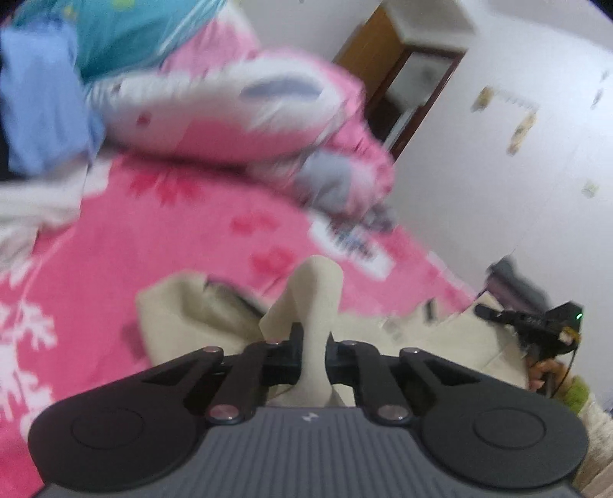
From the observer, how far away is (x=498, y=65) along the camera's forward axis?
1437mm

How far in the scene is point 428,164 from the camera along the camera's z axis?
192.8 centimetres

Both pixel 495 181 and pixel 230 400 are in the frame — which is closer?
pixel 230 400

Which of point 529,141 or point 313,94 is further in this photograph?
point 529,141

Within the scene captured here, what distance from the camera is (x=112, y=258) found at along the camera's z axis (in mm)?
217

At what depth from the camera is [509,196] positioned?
4.659ft

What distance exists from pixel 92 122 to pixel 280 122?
0.319 m

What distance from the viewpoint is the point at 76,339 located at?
0.448 ft

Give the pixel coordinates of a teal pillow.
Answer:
(145, 30)

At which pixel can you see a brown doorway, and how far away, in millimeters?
(398, 88), 2586 millimeters

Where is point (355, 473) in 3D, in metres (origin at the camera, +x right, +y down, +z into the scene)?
(0.009, 0.039, 0.042)

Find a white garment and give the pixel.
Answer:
(34,202)

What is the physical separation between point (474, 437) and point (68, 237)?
307 mm

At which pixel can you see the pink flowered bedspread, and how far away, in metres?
(153, 238), 0.275 metres

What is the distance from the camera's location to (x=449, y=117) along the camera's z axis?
180.8cm

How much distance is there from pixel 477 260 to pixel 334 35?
2.241 meters

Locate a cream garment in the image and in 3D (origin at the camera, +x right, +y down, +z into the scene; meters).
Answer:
[191,306], at (-0.083, 0.031, 0.189)

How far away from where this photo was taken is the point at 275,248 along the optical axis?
0.417 metres

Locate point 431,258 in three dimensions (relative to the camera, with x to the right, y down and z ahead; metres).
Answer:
(0.456, -0.016, 0.995)

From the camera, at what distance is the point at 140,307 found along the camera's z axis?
0.170m

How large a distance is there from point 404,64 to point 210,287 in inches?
127.29

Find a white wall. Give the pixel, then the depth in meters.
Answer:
(498, 184), 1.488 meters

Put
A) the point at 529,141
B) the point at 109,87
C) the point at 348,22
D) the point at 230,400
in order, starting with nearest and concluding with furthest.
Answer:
the point at 230,400, the point at 109,87, the point at 529,141, the point at 348,22
